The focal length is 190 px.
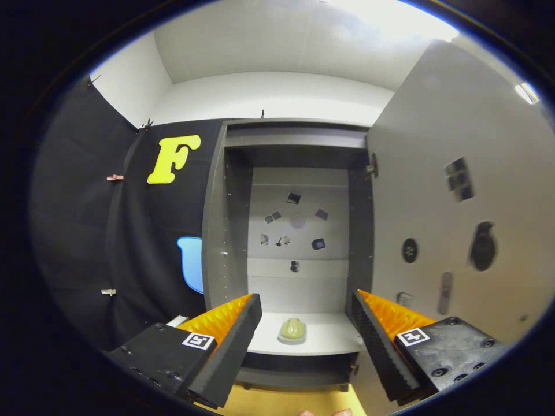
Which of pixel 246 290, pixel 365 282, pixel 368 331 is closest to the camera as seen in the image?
pixel 368 331

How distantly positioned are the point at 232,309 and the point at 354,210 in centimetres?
53.4

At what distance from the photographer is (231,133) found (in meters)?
0.435

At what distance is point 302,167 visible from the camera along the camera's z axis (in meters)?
0.676

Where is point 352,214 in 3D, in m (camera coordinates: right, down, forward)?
(0.243, 0.021, 0.579)

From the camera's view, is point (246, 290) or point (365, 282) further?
point (246, 290)

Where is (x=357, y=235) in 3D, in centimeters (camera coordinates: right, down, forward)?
(23.5, 9.3, 52.0)

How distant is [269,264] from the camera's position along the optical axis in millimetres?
605

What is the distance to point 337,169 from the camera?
665mm

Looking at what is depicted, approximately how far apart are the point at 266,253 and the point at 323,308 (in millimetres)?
296

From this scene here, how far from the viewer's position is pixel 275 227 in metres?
0.635

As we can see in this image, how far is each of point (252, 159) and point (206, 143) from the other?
0.309 m

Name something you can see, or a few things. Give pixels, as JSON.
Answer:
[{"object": "cabinet door", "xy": [452, 220]}, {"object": "hinge", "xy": [373, 167]}]

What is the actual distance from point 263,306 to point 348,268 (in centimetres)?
32.9

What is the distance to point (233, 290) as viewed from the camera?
45.7 cm

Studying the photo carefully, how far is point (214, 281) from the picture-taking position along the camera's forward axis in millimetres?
360

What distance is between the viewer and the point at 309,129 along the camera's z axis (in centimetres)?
41.7

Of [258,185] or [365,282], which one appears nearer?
[365,282]
